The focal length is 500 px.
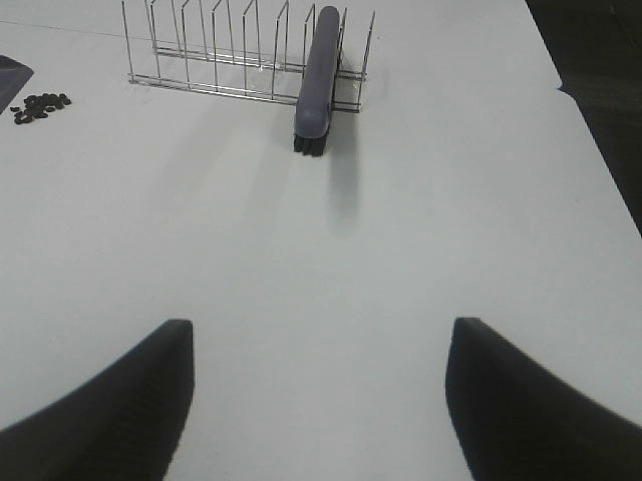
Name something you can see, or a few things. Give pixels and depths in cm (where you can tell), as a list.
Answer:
- brush [318,80]: 47.0 cm
- wire rack [241,55]

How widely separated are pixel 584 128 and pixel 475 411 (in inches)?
25.82

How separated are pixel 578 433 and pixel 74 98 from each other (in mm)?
660

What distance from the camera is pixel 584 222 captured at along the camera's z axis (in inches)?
21.03

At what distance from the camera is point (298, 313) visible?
16.80 inches

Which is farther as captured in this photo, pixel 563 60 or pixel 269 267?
pixel 563 60

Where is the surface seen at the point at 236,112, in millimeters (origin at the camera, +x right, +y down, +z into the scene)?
(-106, -137, 623)

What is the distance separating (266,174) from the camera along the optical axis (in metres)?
0.546

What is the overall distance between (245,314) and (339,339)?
0.082 metres

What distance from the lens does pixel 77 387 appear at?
1.206 ft

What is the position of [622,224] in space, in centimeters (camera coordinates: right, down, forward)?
(31.9, 0.2, 53.7)

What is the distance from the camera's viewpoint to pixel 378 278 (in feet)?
1.509

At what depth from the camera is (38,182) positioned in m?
0.509

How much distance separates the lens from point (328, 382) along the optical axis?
15.20 inches

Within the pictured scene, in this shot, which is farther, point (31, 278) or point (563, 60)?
point (563, 60)

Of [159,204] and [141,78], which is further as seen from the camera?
[141,78]

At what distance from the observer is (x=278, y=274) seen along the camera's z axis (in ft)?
1.487

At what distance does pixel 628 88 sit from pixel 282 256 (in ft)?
8.389
